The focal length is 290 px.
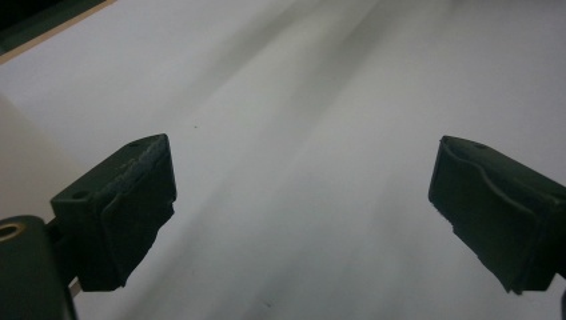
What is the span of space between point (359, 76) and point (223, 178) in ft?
0.388

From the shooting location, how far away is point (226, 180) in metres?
0.164

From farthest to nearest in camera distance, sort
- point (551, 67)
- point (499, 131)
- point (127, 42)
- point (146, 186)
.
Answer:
1. point (127, 42)
2. point (551, 67)
3. point (499, 131)
4. point (146, 186)

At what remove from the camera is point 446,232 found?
4.94 inches

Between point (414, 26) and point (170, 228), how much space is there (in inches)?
9.31

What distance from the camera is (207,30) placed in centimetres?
29.2

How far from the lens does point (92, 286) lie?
2.67 inches

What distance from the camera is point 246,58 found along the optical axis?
245mm

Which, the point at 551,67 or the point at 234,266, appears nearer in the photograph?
the point at 234,266

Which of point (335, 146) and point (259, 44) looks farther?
point (259, 44)

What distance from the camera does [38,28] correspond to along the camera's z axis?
53.30 inches

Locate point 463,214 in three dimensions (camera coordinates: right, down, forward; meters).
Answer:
(0.050, 0.015, 0.080)

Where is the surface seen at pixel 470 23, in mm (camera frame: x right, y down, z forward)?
(147, -107, 225)

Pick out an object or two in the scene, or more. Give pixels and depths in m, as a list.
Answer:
- table (314, 100): 0.195 m

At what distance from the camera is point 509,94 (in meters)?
0.171

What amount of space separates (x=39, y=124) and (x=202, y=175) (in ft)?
0.543

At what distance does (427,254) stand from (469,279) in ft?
0.054

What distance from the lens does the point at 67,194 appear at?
6.3 cm
